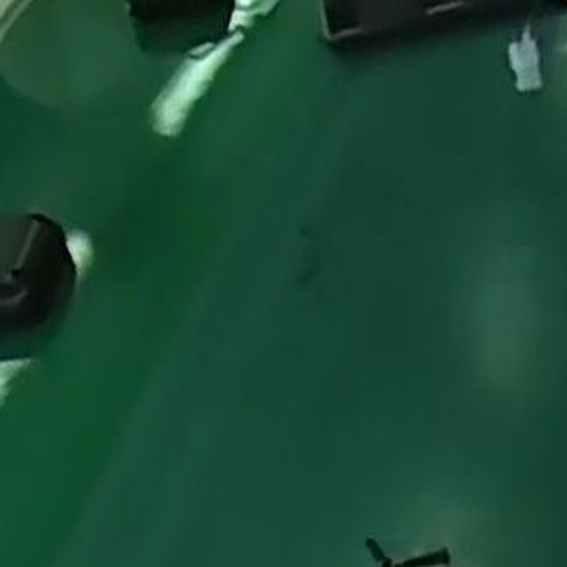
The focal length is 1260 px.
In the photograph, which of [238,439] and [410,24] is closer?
[410,24]

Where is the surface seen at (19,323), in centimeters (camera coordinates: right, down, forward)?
(-13.3, 2.0, 63.0)

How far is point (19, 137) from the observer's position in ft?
4.348

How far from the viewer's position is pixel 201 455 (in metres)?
0.988

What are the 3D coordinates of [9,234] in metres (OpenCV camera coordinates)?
(-0.139, -0.025, 0.637)

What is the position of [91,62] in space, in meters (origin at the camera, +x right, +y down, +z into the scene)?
(-0.186, -0.211, 1.227)

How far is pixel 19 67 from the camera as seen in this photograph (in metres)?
1.245

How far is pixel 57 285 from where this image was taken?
650mm

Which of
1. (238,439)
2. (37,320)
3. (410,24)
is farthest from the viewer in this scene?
(238,439)

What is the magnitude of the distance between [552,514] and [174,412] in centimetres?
30.1

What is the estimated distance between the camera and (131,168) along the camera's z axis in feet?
4.423

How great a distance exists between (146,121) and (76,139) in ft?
0.278

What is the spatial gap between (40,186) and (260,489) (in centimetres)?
53.3

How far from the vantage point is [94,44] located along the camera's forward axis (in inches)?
47.47

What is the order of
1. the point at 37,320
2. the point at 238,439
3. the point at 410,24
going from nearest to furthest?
the point at 37,320
the point at 410,24
the point at 238,439

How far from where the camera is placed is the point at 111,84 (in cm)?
125.2

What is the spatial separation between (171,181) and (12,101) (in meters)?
0.181

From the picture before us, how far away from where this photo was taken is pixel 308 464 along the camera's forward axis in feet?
3.191

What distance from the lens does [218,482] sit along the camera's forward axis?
3.253ft

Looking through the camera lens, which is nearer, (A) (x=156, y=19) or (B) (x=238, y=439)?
(A) (x=156, y=19)

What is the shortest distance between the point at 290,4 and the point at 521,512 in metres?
0.423

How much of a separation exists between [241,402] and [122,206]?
48.8cm
